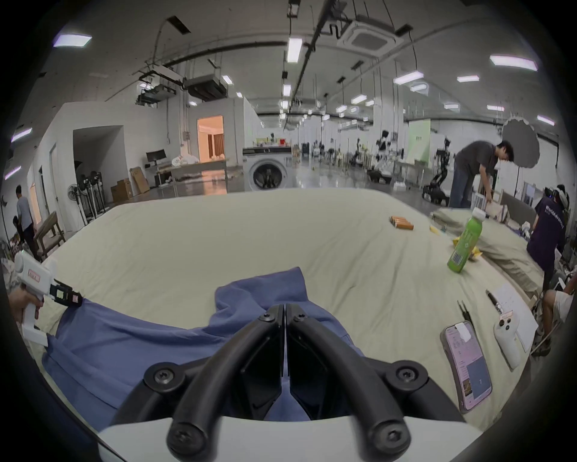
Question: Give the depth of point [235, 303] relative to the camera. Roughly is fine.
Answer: About 27 centimeters

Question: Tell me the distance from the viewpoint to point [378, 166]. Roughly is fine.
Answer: About 418 centimeters

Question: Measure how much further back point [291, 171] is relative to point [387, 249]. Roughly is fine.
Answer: About 155 centimeters

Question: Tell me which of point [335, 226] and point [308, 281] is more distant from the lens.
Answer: Point [335, 226]

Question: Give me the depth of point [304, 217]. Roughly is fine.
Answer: About 60 centimeters

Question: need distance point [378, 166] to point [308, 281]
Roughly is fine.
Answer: About 499 centimeters

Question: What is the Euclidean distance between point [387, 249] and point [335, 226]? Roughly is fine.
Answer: About 18 centimeters

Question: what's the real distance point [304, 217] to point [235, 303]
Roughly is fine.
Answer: About 41 centimeters

